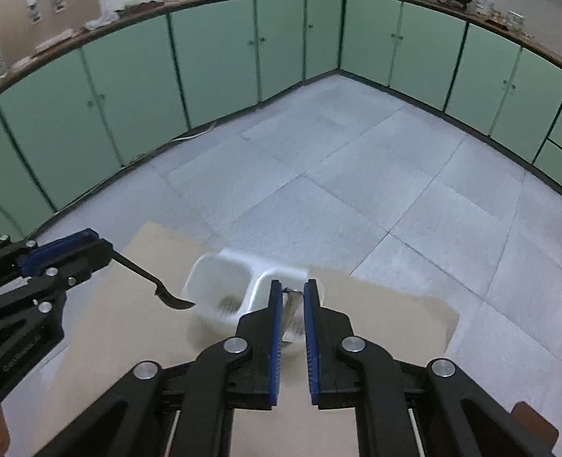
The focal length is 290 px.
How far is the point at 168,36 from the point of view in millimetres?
1088

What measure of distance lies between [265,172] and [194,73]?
2.149 feet

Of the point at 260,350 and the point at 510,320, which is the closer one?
the point at 260,350

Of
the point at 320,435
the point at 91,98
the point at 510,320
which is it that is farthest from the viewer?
the point at 91,98

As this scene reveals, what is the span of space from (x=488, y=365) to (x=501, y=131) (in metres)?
1.472

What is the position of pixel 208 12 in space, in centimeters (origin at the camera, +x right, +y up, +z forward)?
(-37.1, 105.8, 112.2)

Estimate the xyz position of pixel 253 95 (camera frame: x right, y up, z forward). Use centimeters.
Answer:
(-17.3, 81.6, 167.5)

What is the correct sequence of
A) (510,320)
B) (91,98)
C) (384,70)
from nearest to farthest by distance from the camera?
(510,320), (91,98), (384,70)

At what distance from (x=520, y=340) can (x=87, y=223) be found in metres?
1.970

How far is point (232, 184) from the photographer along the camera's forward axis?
1334 mm

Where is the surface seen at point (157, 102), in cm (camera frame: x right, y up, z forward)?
(-62.9, 62.5, 128.0)

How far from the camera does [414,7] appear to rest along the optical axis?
1.329 metres

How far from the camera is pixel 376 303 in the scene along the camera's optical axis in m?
0.429

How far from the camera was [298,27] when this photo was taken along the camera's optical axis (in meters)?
1.562

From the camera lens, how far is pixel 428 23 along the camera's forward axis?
134.0 cm

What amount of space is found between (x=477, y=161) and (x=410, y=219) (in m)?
0.762

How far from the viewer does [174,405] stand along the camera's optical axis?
64 millimetres

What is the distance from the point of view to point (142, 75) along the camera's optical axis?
1134mm

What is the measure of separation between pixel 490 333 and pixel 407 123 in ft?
4.474

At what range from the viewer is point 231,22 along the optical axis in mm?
1236

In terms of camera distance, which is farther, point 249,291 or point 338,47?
point 338,47

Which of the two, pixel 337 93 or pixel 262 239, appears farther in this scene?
pixel 337 93

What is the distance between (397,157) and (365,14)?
1.151m
